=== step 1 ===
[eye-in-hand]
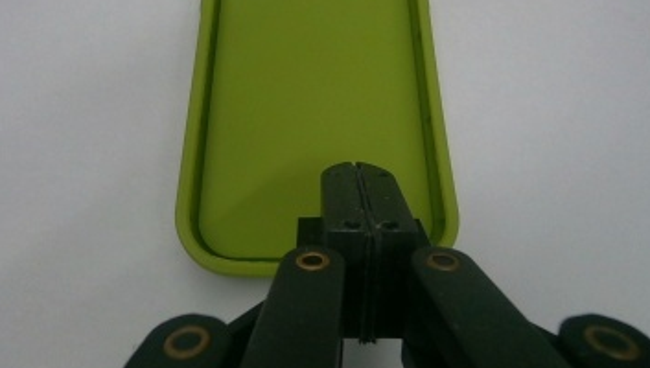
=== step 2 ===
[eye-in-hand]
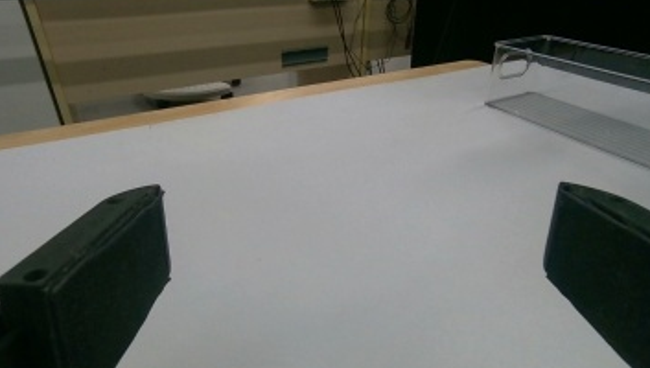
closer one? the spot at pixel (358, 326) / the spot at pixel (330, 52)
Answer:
In this photo, of the spot at pixel (358, 326) and the spot at pixel (330, 52), the one closer to the camera is the spot at pixel (358, 326).
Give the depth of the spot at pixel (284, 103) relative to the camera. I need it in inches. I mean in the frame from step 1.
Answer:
The spot at pixel (284, 103) sits 5 inches from the camera.
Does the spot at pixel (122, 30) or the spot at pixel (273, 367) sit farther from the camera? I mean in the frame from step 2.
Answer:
Of the pair the spot at pixel (122, 30) and the spot at pixel (273, 367), the one farther out is the spot at pixel (122, 30).
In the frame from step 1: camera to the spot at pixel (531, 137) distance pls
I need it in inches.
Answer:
Looking through the camera, the spot at pixel (531, 137) is about 5 inches away.
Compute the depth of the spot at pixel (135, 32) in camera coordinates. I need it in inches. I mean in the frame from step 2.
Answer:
Seen from the camera, the spot at pixel (135, 32) lies at a depth of 50 inches.
